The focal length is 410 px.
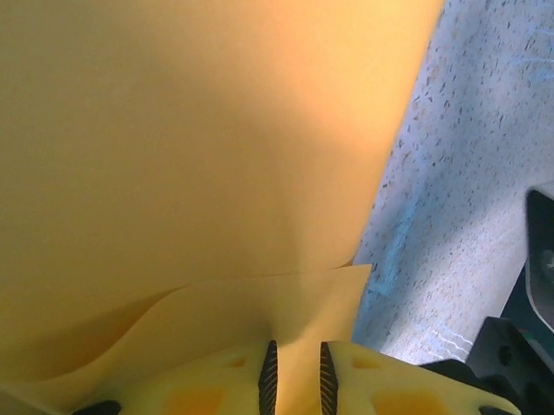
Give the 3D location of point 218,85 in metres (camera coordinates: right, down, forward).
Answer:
(-0.009, -0.018, 0.061)

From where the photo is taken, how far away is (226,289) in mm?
80

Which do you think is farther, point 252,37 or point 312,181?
point 312,181

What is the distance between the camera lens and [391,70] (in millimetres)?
95

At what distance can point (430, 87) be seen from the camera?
114 millimetres

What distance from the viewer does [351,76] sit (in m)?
0.08

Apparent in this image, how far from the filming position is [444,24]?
0.11 meters

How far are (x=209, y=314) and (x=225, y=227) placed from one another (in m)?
0.02

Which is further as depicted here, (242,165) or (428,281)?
(428,281)

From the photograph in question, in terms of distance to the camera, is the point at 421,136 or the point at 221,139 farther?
the point at 421,136

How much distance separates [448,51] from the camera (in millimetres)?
114

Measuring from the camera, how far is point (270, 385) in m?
0.09

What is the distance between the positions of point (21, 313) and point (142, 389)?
0.080 ft

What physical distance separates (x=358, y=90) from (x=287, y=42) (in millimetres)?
26

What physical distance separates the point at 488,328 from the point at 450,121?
0.07m

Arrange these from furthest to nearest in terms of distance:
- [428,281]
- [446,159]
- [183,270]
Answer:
[428,281] > [446,159] > [183,270]

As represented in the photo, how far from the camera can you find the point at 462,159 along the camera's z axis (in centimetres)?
16.0

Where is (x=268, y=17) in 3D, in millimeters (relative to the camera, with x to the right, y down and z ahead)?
(-1, -29, 62)

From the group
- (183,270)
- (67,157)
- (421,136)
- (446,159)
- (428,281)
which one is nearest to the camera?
(67,157)

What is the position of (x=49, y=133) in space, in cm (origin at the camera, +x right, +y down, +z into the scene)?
(-2.5, -0.8, 4.6)

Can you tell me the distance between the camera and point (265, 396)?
0.08 meters

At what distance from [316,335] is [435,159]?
0.07 metres

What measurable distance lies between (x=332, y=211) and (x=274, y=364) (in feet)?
0.12
